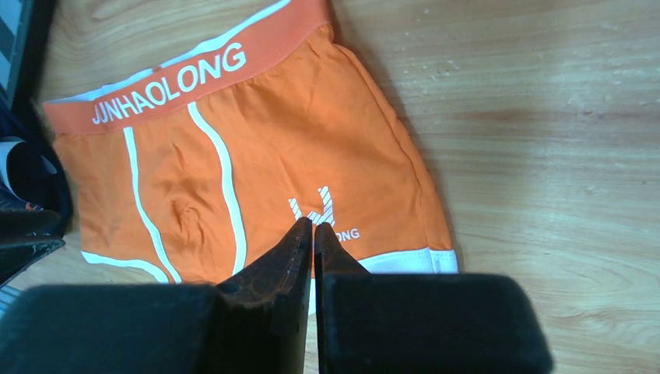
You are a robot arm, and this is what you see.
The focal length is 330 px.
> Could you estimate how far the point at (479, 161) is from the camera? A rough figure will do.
around 18 cm
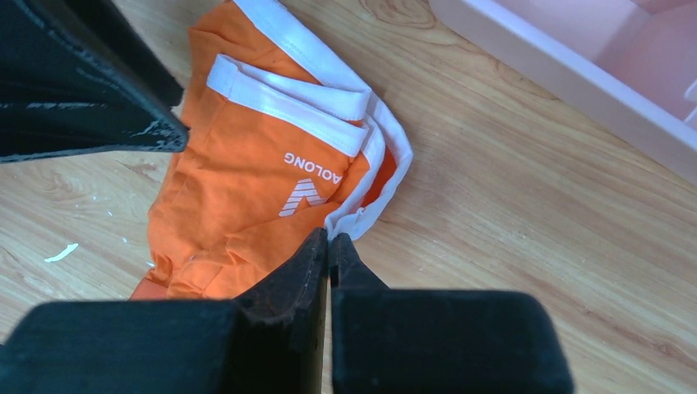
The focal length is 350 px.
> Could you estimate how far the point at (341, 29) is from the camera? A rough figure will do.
around 20 cm
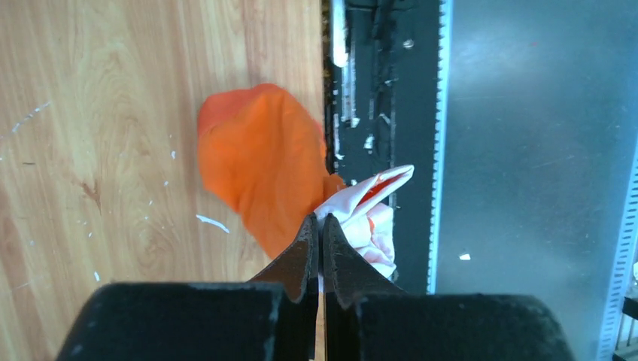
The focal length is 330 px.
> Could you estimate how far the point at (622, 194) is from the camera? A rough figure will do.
around 48 cm
